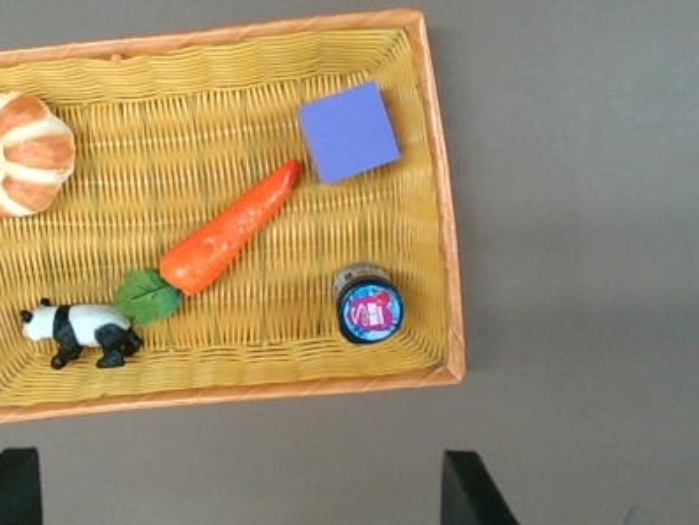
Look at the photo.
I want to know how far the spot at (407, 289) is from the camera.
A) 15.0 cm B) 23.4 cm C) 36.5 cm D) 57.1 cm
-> D
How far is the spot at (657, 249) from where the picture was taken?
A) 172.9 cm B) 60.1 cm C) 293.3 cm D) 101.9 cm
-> B
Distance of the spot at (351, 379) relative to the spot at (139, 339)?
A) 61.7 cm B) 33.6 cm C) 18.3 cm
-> C
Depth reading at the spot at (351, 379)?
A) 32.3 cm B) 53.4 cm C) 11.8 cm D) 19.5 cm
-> B
